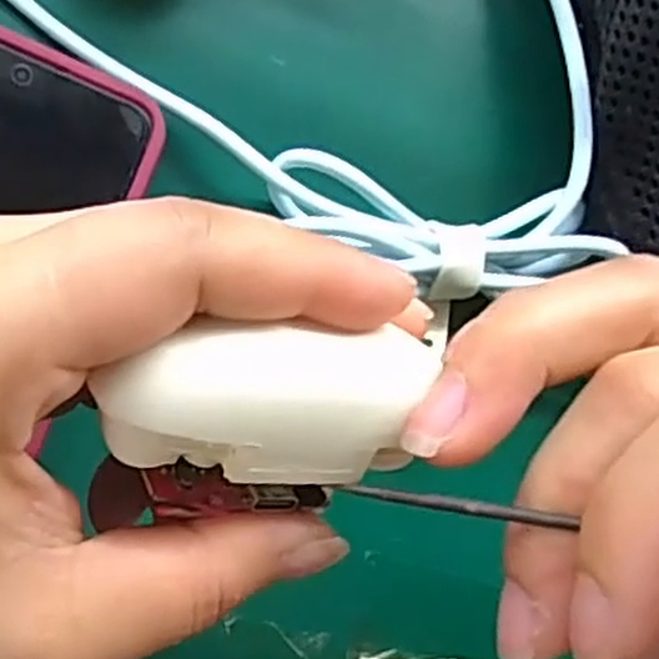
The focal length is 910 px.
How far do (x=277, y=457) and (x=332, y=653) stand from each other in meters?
0.136

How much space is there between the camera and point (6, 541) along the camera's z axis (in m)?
0.129

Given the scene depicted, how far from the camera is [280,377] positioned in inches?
5.62

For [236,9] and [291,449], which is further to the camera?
[236,9]

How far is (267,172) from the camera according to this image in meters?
0.245

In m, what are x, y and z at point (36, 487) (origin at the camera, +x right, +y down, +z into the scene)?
(-0.045, 0.024, 0.133)

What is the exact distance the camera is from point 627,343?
0.157 metres

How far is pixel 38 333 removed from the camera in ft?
0.388

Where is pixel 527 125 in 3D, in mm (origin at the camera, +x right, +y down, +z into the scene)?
(54, -57, 271)

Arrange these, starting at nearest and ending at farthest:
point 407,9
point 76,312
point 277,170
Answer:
point 76,312
point 277,170
point 407,9

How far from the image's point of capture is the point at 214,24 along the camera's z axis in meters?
0.263

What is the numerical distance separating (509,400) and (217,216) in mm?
56

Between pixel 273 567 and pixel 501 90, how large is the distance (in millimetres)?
168

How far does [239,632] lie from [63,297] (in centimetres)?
16.2

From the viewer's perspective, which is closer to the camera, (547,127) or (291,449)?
(291,449)

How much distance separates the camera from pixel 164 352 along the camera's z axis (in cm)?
13.3

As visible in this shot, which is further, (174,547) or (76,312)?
(174,547)

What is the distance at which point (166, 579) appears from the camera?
0.145m

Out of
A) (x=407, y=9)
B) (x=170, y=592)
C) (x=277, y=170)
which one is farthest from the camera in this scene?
(x=407, y=9)

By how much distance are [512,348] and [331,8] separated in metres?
0.156

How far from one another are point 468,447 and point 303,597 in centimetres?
12.7

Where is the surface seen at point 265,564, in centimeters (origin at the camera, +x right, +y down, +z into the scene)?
(-1.1, 4.1, 15.5)

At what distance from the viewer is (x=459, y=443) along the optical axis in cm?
14.9
